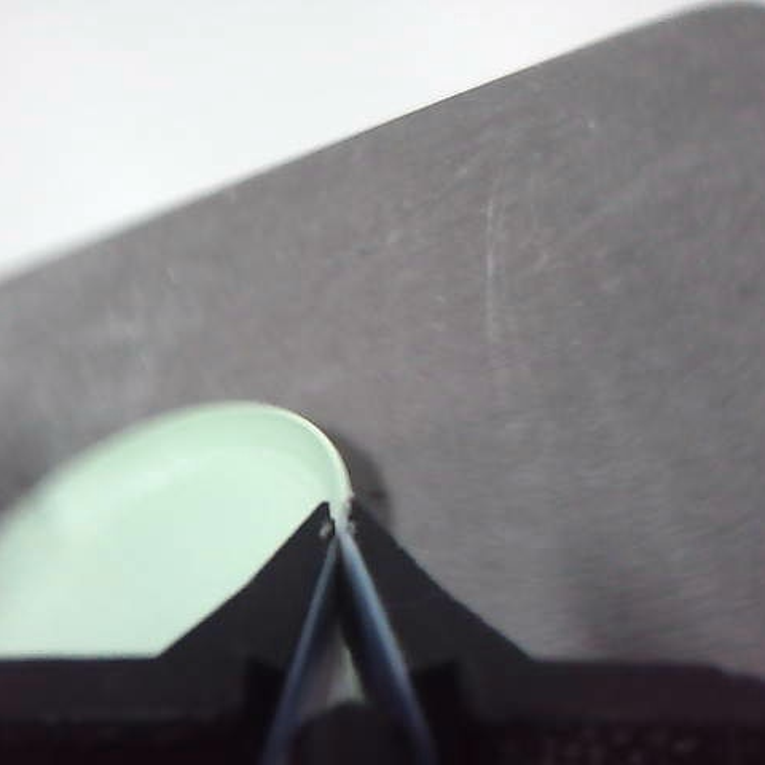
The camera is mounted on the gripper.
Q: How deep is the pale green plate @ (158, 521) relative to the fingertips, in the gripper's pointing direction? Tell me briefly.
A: Estimated 7 in.
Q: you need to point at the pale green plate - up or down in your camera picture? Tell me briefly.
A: Down, in the image.
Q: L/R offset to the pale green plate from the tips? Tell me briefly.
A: 3 in to the left, roughly.
